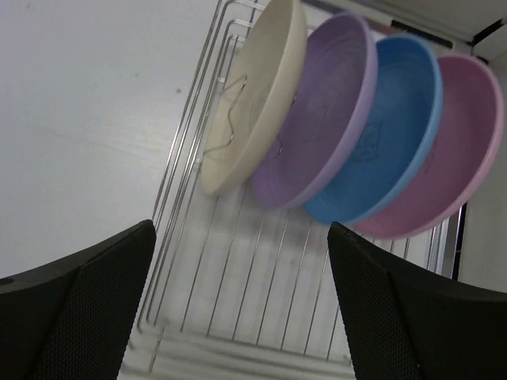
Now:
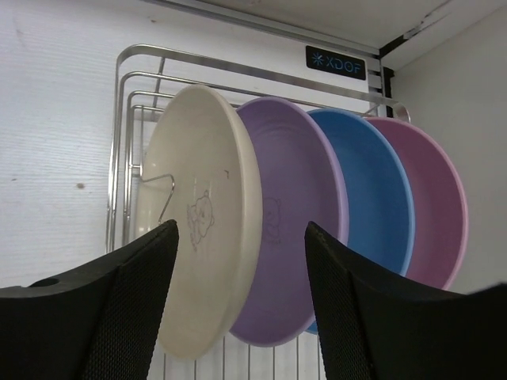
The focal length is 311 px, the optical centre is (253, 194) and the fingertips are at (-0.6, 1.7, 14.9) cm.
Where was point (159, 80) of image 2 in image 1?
[253, 10]
